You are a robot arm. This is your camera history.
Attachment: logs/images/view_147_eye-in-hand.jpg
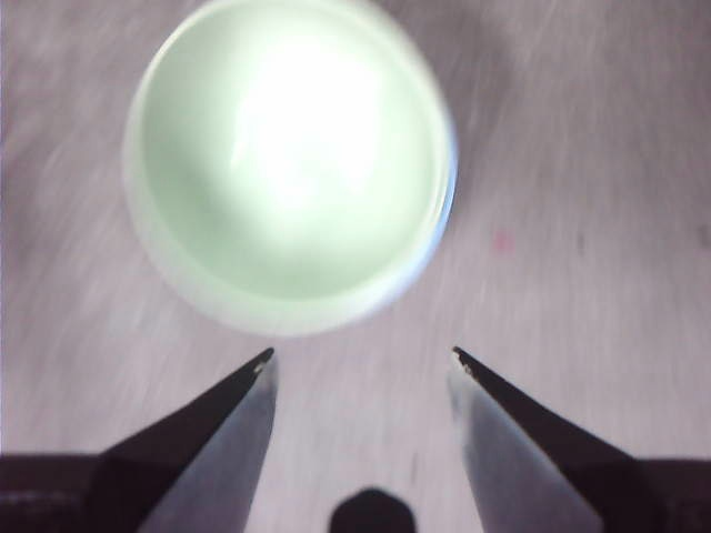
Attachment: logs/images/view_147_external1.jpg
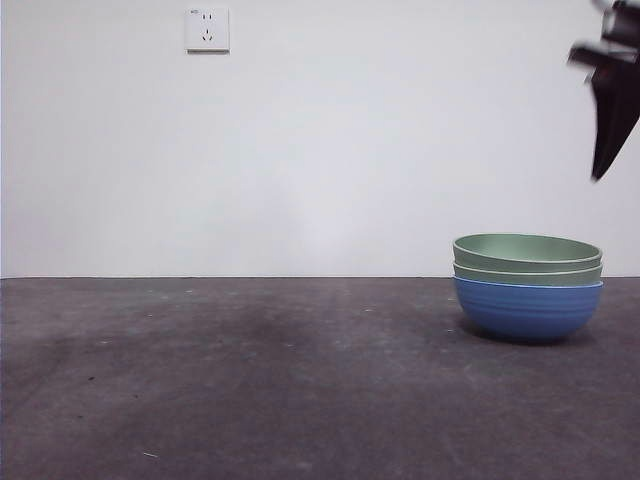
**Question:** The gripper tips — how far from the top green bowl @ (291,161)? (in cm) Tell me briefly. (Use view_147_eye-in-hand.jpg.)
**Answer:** About 18.0 cm.

